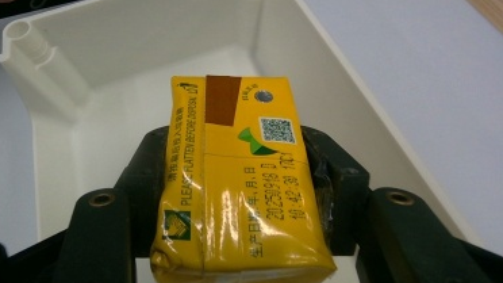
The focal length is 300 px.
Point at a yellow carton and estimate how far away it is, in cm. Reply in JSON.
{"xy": [240, 252], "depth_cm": 6.9}
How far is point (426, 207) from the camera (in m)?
0.067
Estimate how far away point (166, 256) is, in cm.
6.9
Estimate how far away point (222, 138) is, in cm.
8.6
